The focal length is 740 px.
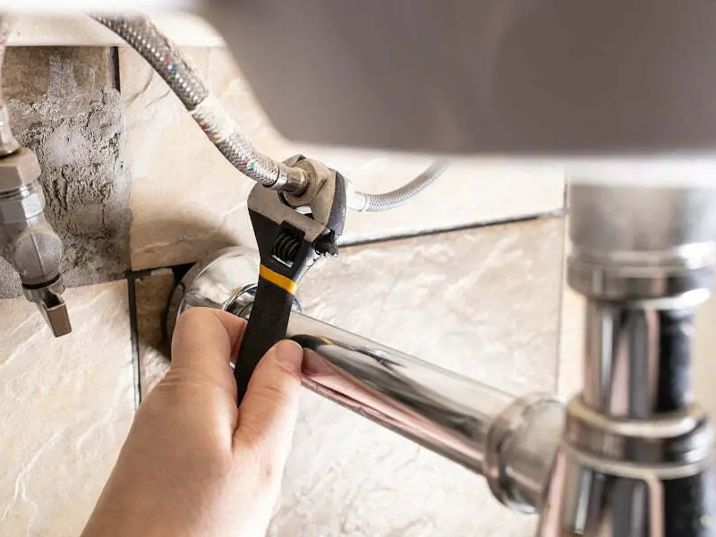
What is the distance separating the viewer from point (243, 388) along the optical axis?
35 centimetres

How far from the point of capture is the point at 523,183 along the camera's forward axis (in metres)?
0.58

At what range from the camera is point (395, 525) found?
568 mm

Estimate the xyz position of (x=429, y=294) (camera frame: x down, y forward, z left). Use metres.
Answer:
(0.02, 0.55, -0.05)

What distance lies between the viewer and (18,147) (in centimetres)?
31

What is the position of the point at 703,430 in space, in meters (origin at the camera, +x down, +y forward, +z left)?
(0.04, 0.20, -0.09)

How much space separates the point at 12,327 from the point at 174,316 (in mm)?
87

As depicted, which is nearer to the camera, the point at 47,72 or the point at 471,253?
the point at 47,72

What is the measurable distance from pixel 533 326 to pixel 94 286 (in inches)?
14.2

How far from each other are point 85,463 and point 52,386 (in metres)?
0.05

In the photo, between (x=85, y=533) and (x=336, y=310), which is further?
(x=336, y=310)

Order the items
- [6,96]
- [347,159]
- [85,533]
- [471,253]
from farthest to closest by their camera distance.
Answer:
[471,253] > [347,159] > [6,96] > [85,533]

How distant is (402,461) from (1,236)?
347mm

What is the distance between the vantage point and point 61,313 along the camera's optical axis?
34cm

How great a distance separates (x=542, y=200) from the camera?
1.96 ft

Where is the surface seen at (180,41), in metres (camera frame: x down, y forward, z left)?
(-0.12, 0.39, 0.10)

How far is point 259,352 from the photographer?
36 cm

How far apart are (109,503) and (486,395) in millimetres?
158

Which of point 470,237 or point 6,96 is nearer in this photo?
point 6,96

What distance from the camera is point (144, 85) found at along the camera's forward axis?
401 millimetres

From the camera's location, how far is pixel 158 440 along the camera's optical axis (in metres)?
0.31

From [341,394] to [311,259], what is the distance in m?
0.08

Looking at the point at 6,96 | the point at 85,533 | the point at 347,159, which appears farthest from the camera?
the point at 347,159
